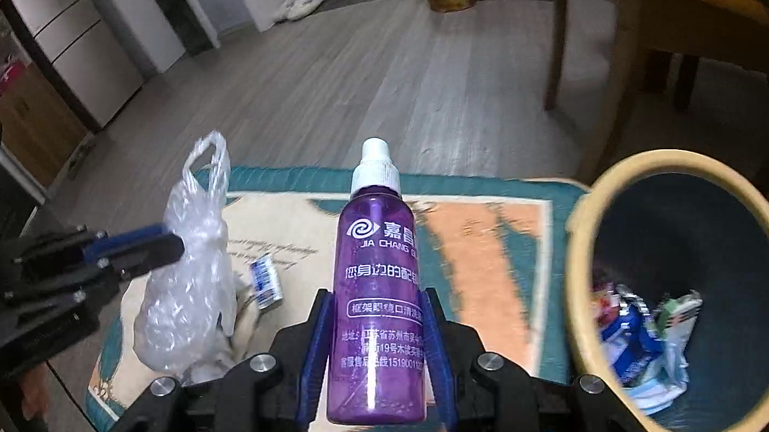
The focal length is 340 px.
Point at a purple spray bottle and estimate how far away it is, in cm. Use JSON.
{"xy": [377, 298], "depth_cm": 10.4}
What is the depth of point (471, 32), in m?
0.956
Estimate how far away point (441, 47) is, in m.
0.940
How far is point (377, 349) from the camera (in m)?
0.095
